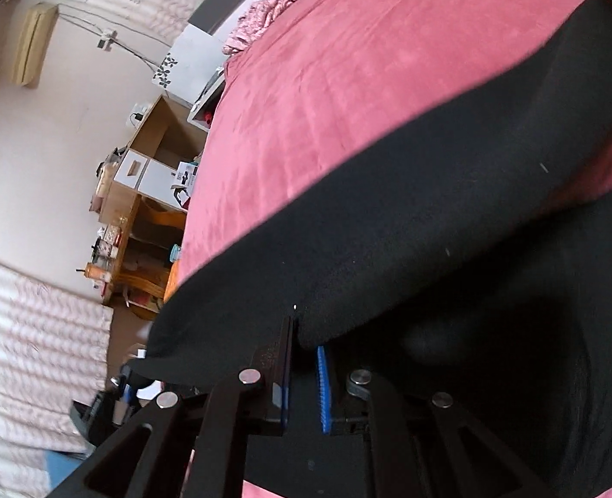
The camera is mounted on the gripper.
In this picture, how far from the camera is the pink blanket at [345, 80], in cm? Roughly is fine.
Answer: The pink blanket at [345, 80] sits about 30 cm away.
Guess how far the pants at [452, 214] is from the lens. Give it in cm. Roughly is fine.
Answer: The depth is 9 cm.
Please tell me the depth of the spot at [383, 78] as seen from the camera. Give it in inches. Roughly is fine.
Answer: Roughly 10 in.
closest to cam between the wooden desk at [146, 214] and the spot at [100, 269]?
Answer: It looks like the spot at [100, 269] is nearer.
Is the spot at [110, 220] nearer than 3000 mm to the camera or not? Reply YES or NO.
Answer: YES
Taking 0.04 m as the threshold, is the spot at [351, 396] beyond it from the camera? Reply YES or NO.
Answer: YES
